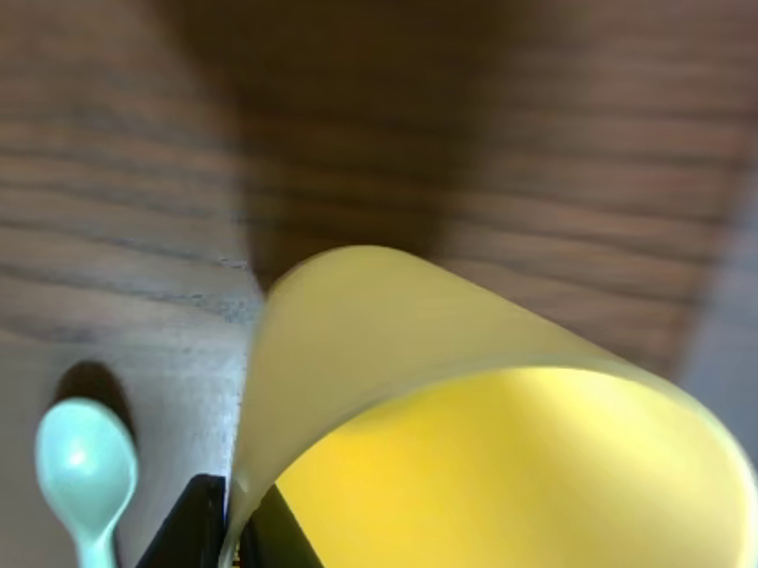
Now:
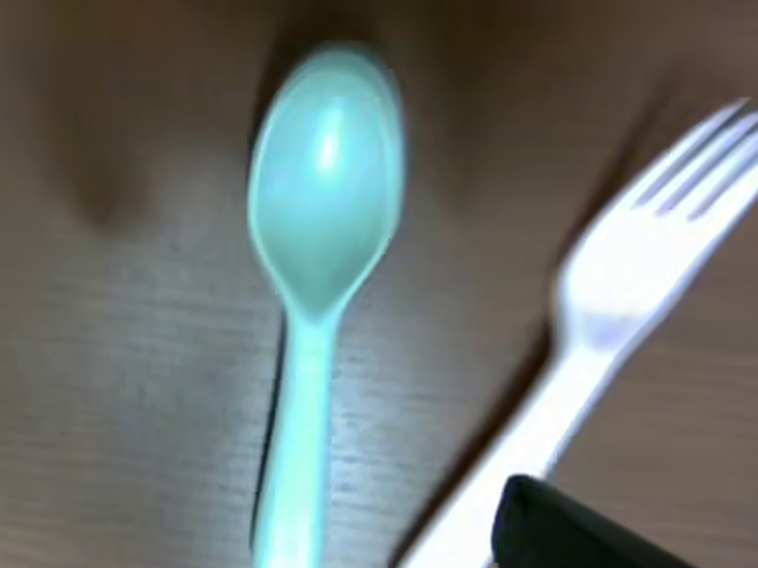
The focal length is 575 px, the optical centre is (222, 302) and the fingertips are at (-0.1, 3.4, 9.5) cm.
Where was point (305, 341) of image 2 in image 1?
[89, 555]
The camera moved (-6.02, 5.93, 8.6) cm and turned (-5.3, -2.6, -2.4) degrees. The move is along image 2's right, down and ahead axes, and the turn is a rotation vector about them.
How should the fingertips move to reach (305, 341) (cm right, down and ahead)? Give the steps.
Same point in image 1: (89, 555)
Lens distortion: small
Without the rotation = (89, 555) rotated by (5.3, 2.6, 2.4) degrees = (111, 487)
Disparity in x = 111 − 305 = -194 px
Pixels from centre = 111 − 222 = -111 px
Depth = (focal length × move right − pixels from centre × move ahead) ÷ disparity = (575 × (-6.02) − (-111) × 8.6) ÷ (-194) = (-3461.5 − (-954.6)) ÷ (-194) = -2506.9 ÷ (-194) = 12.9 cm
Right of the camera = (x − centre x) × depth ÷ focal length = (305 − 222) × 12.9 ÷ 575 = 1.9 cm
Down from the camera = (y − centre y) × depth ÷ focal length = (341 − 302) × 12.9 ÷ 575 = 0.9 cm
From the fingertips = (right, down, depth) − fingertips = (1.9, 0.9, 12.9) − (-0.1, 3.4, 9.5) = (2.0, -2.5, 3.4) cm
Between the fingers? no
